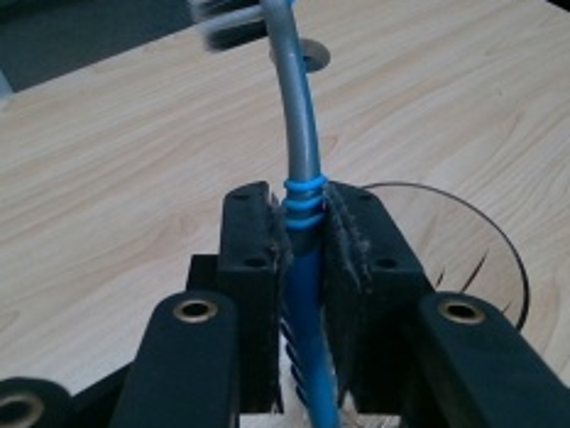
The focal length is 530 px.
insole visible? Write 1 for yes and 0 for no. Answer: 0
Give the pixel coordinates of the toothbrush. Answer: (302, 236)
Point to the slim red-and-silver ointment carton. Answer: no slim red-and-silver ointment carton in this image
